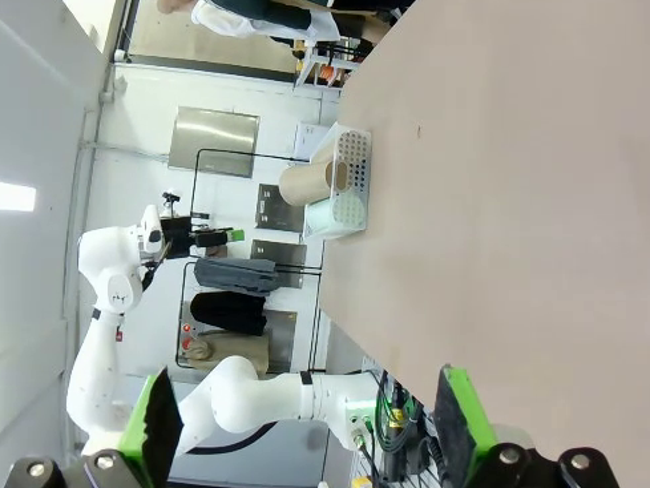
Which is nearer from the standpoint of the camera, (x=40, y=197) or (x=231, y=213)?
(x=40, y=197)

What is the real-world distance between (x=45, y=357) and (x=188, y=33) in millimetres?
3151

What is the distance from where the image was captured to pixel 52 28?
265.2 centimetres

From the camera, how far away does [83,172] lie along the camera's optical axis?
3.783m

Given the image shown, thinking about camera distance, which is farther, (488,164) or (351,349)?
(351,349)

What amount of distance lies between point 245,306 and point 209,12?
8.670 ft

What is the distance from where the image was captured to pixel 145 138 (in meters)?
4.027

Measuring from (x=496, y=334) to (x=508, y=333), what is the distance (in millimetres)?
20

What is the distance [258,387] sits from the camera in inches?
39.43

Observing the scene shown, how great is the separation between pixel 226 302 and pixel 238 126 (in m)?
1.562

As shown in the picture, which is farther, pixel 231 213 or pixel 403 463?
pixel 231 213

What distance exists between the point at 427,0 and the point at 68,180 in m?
3.673

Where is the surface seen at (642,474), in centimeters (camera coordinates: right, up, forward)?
(20.2, -14.5, 23.2)

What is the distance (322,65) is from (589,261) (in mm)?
3229

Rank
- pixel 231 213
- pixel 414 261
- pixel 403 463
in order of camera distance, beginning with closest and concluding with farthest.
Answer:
pixel 414 261 → pixel 403 463 → pixel 231 213

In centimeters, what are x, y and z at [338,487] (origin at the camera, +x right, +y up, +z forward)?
(13.2, -205.0, 371.6)

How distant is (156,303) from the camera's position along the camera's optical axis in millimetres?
4076

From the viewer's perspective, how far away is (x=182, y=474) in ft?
12.995

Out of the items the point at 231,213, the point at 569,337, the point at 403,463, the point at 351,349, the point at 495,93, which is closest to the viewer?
the point at 569,337

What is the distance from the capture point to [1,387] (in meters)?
2.594

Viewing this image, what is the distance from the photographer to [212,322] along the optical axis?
409.5 cm

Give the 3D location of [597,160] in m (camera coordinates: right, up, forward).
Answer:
(0.206, 0.061, 0.319)

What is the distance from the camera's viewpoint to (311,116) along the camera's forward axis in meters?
4.273
